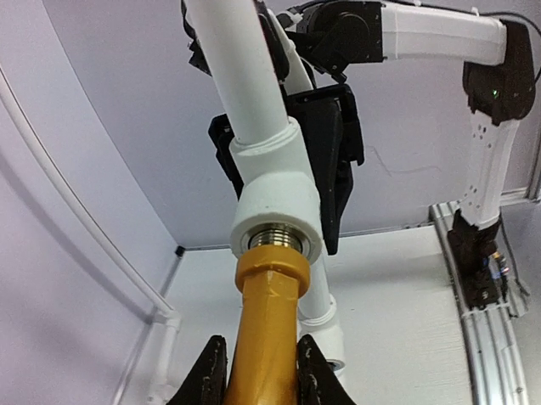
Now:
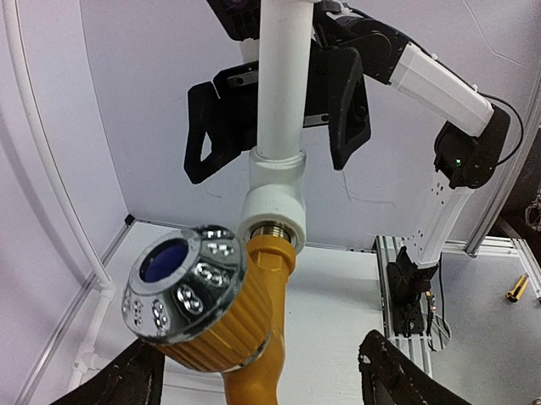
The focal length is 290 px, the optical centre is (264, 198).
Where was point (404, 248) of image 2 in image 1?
[459, 211]
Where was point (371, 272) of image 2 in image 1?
[432, 246]
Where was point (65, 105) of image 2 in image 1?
[86, 159]
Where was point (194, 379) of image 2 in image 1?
hidden
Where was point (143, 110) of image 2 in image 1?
[160, 143]
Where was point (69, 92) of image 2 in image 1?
[86, 147]
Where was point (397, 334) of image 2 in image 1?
[471, 309]
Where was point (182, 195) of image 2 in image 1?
[223, 215]
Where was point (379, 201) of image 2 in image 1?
[421, 168]
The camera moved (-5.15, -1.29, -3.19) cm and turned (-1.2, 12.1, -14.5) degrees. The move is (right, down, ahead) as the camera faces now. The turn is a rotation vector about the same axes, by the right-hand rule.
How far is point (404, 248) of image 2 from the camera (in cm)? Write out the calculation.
In image 1: (459, 211)
Lens distortion: too large to triangulate
Estimated depth: about 53.1 cm
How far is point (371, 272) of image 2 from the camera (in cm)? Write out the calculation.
In image 1: (432, 246)
Lens distortion: too large to triangulate
Estimated depth: about 68.2 cm
